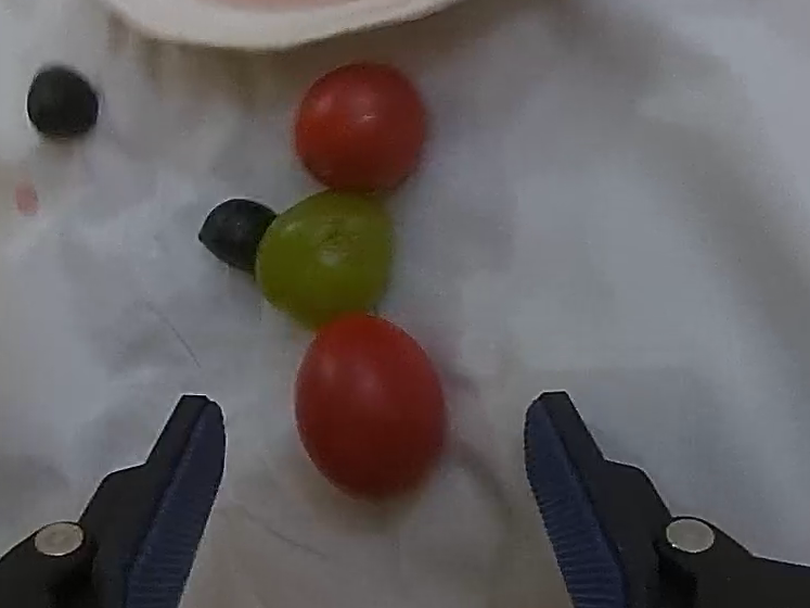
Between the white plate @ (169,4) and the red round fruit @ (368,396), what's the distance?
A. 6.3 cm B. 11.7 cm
B
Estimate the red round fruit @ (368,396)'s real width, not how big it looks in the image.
3.1 cm.
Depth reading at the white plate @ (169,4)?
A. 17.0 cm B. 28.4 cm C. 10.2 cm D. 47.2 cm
A
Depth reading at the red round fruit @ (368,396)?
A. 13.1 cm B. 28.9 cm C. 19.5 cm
A
